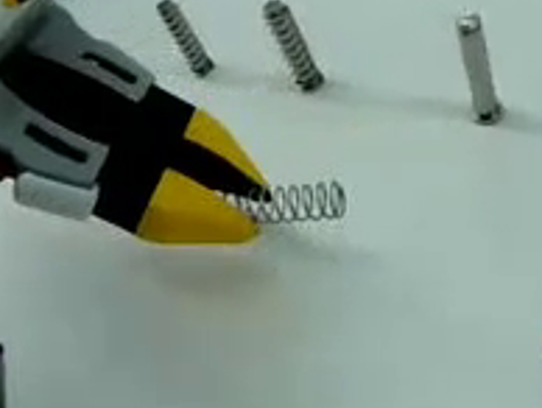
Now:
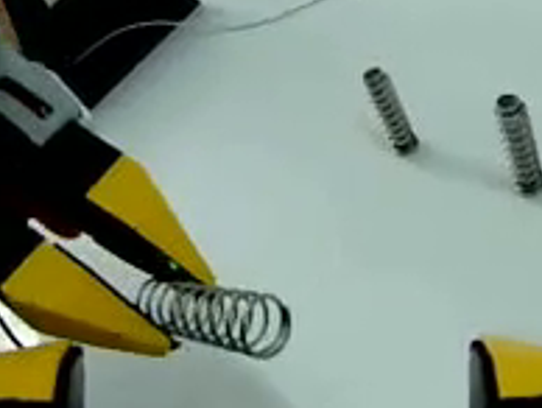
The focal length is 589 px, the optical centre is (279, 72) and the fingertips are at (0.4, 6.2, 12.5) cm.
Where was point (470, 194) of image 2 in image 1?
[257, 98]
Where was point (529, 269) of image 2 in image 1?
[310, 149]
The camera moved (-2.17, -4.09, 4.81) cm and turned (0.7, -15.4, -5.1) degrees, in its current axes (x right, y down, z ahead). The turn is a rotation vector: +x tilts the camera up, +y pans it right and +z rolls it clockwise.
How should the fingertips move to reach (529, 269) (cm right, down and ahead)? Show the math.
Same point in image 1: (310, 149)
Lens distortion: too large to triangulate
Depth by eye ≈ 23.9 cm
Right of the camera ≈ 11.3 cm
Down from the camera ≈ 8.9 cm
Offset = (right, down, depth) - fingertips = (11.3, 8.9, 23.9) - (0.4, 6.2, 12.5) = (10.9, 2.7, 11.4) cm
Is that point where the fingertips would close? no
